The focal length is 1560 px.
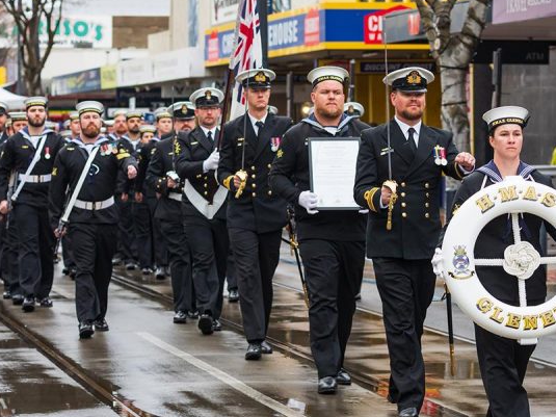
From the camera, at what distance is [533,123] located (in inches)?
1136

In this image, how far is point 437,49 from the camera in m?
19.5

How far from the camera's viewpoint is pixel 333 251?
33.7 ft

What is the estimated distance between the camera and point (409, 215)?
941cm

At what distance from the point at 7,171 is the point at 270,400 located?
6545 millimetres

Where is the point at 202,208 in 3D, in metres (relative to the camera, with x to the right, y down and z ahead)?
(-0.64, 0.00, 13.15)

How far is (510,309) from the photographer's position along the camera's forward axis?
7.91 m

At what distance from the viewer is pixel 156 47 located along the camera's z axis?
5610 centimetres

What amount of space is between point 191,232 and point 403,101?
166 inches

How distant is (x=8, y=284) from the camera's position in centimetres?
1615

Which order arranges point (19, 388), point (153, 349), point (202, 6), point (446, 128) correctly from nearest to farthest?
point (19, 388) → point (153, 349) → point (446, 128) → point (202, 6)

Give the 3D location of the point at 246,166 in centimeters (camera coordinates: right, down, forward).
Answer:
(-24, -31, 1176)

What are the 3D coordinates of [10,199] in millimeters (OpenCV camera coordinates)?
(-2676, -94, 15539)

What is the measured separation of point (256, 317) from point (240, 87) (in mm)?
2031

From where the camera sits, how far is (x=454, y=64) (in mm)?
19520

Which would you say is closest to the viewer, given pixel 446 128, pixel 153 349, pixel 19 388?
pixel 19 388

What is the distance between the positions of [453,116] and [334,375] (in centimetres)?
1012

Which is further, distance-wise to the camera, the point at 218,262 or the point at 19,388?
the point at 218,262

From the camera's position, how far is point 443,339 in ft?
42.0

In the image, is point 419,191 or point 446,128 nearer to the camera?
point 419,191

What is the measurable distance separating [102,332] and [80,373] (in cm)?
240

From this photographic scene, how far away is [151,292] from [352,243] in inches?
275

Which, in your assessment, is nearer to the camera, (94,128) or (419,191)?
(419,191)
